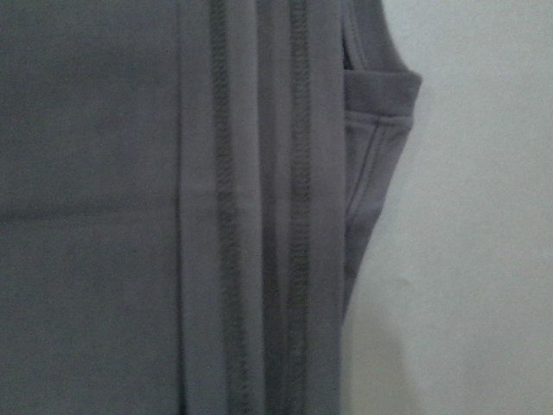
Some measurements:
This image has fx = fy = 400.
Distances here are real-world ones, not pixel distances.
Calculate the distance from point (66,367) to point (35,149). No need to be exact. Approximately 8 centimeters.
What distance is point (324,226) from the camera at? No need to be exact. Approximately 16 centimeters.
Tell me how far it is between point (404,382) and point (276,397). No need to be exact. Approximately 5 centimeters.
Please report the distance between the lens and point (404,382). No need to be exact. Approximately 16 centimeters.
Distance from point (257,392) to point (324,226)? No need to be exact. Approximately 7 centimeters.
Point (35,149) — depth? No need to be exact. Approximately 15 centimeters.
